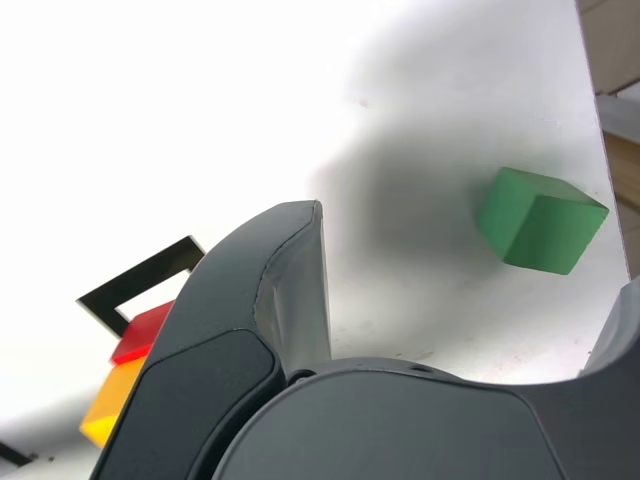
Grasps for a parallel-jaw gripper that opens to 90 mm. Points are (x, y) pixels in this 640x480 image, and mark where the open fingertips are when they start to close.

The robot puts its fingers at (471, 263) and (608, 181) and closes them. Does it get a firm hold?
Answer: Yes

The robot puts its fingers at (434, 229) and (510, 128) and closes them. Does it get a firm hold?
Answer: No

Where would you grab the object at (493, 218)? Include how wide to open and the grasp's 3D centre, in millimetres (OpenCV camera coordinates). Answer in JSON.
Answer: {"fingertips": [[495, 270], [556, 141]], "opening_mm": 81, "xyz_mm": [117, -17, 219]}

